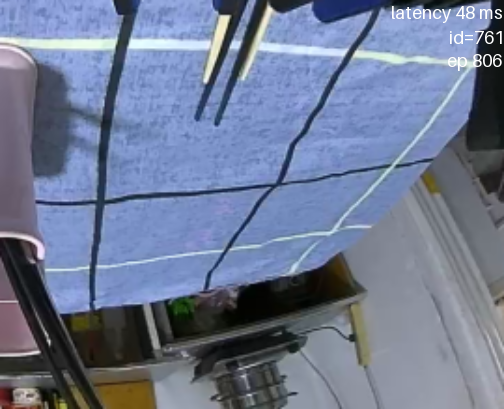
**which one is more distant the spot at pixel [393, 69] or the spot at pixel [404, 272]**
spot at pixel [404, 272]

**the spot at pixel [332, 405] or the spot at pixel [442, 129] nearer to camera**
spot at pixel [442, 129]

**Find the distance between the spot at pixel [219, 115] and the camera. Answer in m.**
0.30

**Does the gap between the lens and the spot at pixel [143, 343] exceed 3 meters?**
No.

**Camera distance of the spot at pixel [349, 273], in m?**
1.56

